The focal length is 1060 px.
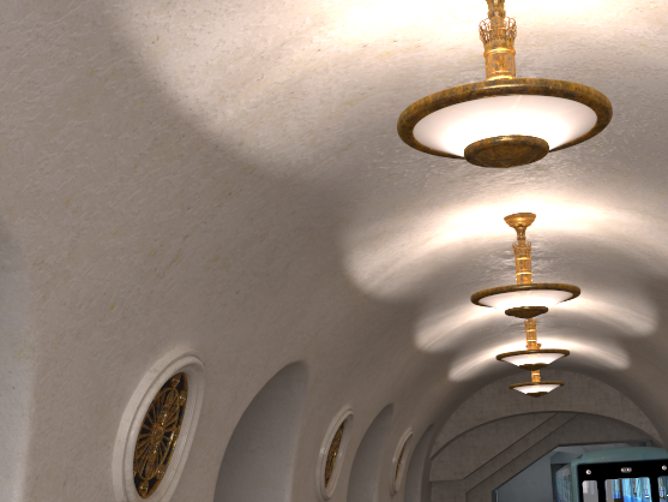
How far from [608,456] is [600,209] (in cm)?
1221

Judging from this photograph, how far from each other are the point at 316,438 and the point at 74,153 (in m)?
7.77

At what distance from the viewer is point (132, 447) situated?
6840mm

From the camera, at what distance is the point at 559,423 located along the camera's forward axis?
81.3ft

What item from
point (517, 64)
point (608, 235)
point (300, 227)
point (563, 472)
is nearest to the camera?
point (517, 64)

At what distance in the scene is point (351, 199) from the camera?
787 centimetres

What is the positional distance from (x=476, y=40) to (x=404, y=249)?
13.5 ft

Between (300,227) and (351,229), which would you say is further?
(351,229)

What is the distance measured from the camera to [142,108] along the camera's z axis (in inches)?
200

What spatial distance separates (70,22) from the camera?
168 inches

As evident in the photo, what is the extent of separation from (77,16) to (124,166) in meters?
1.20

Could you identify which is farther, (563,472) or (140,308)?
(563,472)

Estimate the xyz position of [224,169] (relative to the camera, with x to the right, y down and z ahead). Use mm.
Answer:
(-612, -457, 6172)

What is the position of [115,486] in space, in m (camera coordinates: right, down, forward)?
(-1.38, 1.50, 6.86)

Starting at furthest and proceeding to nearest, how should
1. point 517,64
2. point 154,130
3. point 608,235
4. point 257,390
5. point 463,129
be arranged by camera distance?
point 608,235 → point 257,390 → point 517,64 → point 154,130 → point 463,129

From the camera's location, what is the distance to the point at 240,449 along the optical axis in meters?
11.5

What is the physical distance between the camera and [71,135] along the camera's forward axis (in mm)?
4830

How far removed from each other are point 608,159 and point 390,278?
3.17m

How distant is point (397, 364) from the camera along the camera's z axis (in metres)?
14.4

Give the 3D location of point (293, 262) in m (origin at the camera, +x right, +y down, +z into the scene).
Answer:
(-0.31, 0.09, 8.20)

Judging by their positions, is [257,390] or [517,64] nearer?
[517,64]

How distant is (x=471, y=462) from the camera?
24275 millimetres

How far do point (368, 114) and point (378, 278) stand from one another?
383 cm
